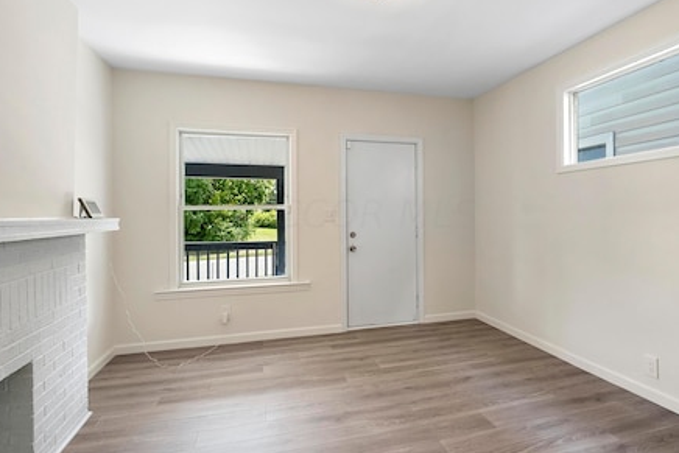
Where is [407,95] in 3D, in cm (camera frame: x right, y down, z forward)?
(80, -149, 408)

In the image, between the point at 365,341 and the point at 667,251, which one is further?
the point at 365,341

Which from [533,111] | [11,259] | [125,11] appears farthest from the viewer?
[533,111]

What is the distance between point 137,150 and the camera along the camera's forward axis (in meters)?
3.58

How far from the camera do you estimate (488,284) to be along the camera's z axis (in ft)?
13.3

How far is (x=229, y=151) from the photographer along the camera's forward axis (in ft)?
12.5

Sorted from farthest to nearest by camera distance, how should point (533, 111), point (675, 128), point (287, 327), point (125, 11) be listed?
point (287, 327), point (533, 111), point (125, 11), point (675, 128)

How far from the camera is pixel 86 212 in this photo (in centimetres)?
256

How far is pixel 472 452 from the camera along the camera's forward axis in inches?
76.2

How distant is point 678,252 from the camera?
6.86 feet

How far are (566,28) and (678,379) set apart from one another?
247 centimetres

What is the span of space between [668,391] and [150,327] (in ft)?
13.4

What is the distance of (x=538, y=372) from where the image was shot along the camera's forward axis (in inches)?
110

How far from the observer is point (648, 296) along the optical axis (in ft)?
7.50

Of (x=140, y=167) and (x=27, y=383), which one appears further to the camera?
(x=140, y=167)

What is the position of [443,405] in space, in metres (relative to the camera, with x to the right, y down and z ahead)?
(0.70, 1.17, 2.41)

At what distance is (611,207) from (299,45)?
8.80 feet

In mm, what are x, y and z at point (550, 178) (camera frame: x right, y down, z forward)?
(1897, -434, 3096)

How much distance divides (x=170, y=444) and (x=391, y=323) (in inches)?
97.0

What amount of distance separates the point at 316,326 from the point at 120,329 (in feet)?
5.84

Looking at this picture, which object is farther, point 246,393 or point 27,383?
point 246,393

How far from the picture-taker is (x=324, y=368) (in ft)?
10.1

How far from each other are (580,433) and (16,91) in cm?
340
